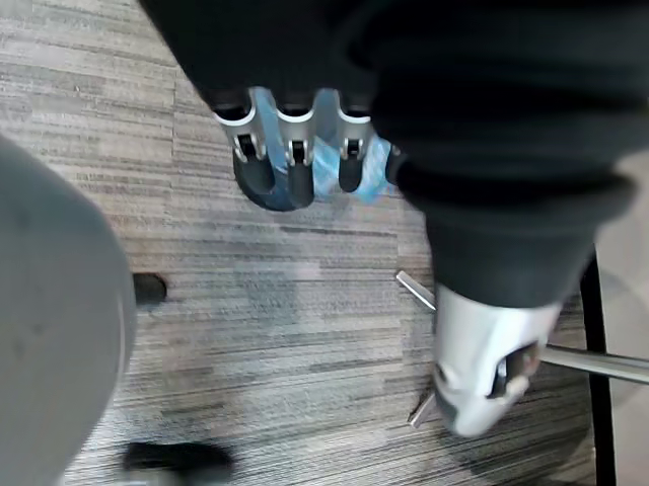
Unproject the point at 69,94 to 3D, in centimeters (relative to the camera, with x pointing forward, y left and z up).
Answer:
(49.6, 43.2, 25.7)

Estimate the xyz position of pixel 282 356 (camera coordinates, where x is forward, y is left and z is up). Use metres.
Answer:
(0.577, 0.097, -0.198)

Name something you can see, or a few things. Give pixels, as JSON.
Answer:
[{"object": "blue bag", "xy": [375, 175]}]

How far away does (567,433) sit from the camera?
799 millimetres

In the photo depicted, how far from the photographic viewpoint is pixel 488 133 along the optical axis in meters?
0.04

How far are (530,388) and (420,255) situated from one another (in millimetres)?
449

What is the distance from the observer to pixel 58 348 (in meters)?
0.15

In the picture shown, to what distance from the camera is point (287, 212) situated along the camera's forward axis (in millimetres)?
613

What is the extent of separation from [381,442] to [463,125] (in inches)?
28.36

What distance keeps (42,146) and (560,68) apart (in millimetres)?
669

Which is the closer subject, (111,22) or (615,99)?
(615,99)

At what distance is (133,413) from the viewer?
1.584 ft

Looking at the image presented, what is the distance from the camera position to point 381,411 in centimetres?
63.8

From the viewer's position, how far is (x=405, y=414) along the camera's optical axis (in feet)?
2.15

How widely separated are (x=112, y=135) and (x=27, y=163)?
1.451 feet

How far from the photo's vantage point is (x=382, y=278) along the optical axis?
674 mm

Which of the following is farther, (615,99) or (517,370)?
(517,370)

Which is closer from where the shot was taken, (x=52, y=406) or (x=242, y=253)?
(x=52, y=406)
